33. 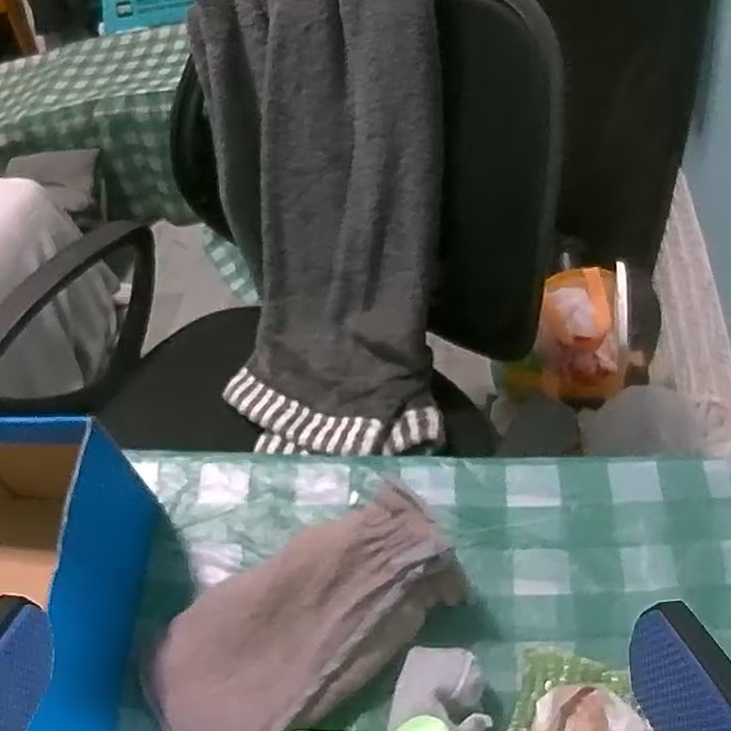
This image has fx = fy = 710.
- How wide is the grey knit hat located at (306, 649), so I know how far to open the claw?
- About 92mm
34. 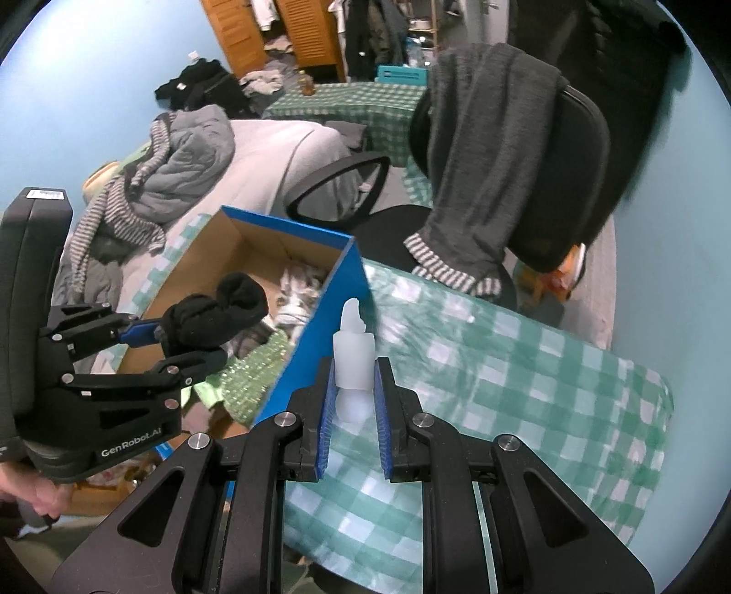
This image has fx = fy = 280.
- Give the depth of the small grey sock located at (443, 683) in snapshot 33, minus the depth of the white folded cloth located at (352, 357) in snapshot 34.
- 229mm
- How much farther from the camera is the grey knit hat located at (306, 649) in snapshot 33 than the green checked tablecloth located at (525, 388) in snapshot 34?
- 103mm
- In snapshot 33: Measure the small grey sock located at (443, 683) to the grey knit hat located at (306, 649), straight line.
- About 81mm
